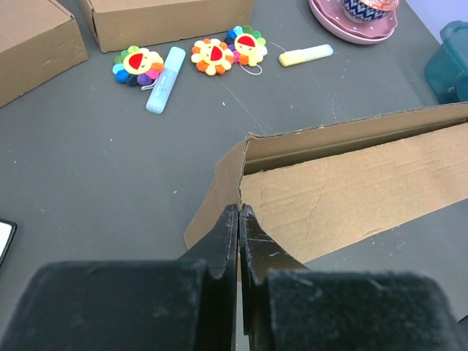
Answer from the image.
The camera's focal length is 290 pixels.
Suppose a robot must pull the box at (324, 188), not push it, so it ends up further off-centre in the image. Which side of the box at (324, 188) should the gripper hold, left or right?
Right
Which way should I slide the crop box to centre the blue tube at (156, 102), left or right?
Left
To keep clear of the blue tube at (156, 102), should the operator jog the gripper to the right or left, as seen in the camera image?
Right
Suppose a fan blew on the cardboard at (41, 42) from the side that faces the centre of the picture. Which way would it get pushed, right or left?
Left
